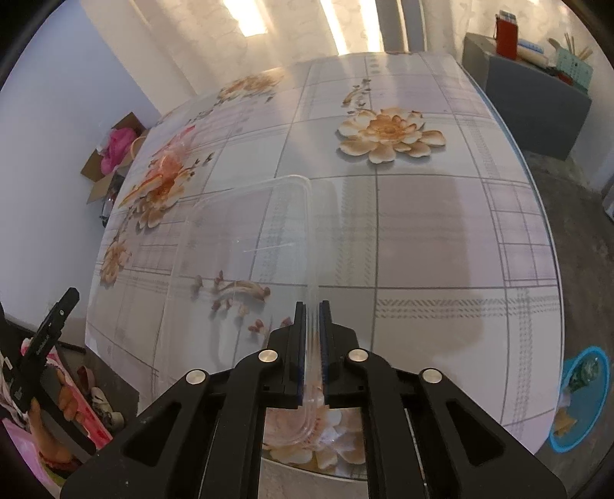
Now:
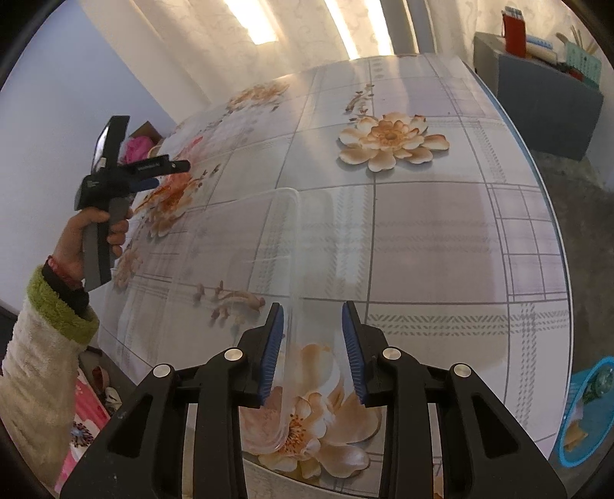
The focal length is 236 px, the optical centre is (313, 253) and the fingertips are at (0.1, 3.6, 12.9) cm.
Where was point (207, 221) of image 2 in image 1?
[203, 211]
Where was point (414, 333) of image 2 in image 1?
[422, 316]
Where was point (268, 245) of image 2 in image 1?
[270, 233]
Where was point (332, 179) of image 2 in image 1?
[334, 169]
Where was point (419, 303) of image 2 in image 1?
[425, 288]
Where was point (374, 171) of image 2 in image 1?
[375, 163]
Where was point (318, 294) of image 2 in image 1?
[327, 282]
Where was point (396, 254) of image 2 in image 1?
[400, 243]
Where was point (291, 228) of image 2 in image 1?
[295, 217]
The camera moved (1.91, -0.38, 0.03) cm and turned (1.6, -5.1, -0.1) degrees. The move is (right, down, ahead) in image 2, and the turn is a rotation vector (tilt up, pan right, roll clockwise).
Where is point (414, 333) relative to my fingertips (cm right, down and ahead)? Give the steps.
Match in image 1: (422, 316)
Lens distortion: large, but it mostly cancels out here
Without the rotation = (422, 316) rotated by (-1.6, 5.1, 0.1) degrees = (450, 327)
Parallax in x = 450 − 414 = 36 px
Pixels from centre = 450 − 313 = 137 px
Depth = (focal length × move right − pixels from centre × move ahead) / parallax = (236 × 1.91 − 137 × 0.03) / 36 = (450.76 − 4.11) / 36 = 446.65 / 36 = 12.4 cm
Right of the camera ≈ 6.0 cm
Down from the camera ≈ 4.7 cm
Offset = (right, down, depth) − fingertips = (6.0, 4.7, 12.4) − (0.1, 3.6, 12.9) = (5.9, 1.1, -0.5) cm
Between the fingers? no
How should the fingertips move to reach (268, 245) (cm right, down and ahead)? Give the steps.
Match in image 1: (270, 233)
Lens distortion: small
Without the rotation = (270, 233) rotated by (-1.6, 5.1, 0.1) degrees = (292, 240)
Parallax in x = 292 − 268 = 24 px
Pixels from centre = 292 − 313 = -21 px
Depth = (focal length × move right − pixels from centre × move ahead) / parallax = (236 × 1.91 − (-21) × 0.03) / 24 = (450.76 − (-0.63)) / 24 = 451.39 / 24 = 18.8 cm
Right of the camera = (x − centre x) × depth / focal length = (268 − 313) × 18.8 / 236 = -3.6 cm
Down from the camera = (y − centre y) × depth / focal length = (245 − 253) × 18.8 / 236 = -0.6 cm
Offset = (right, down, depth) − fingertips = (-3.6, -0.6, 18.8) − (0.1, 3.6, 12.9) = (-3.7, -4.2, 5.9) cm
Between the fingers? no
